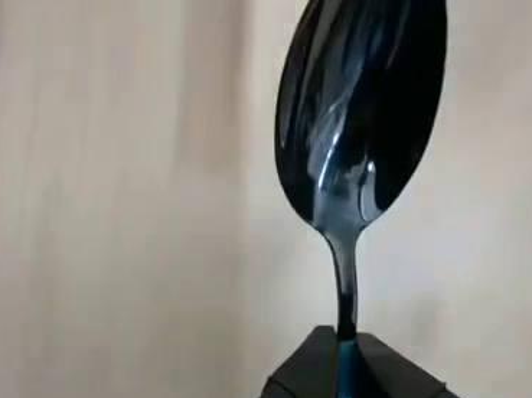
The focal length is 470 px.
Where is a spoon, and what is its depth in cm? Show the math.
Location: (361, 85)
Edge pixels: (275, 144), (412, 175)
Span in the image = √((412 - 275)² + (175 - 144)²) = 140 px
Actual span ≈ 2.9 cm
Distance = focal length · actual span / span in the image = 470 · 2.9 / 140 = 9.7 cm
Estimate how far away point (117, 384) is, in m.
0.16
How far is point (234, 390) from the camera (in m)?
0.17
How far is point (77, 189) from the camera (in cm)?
16.8
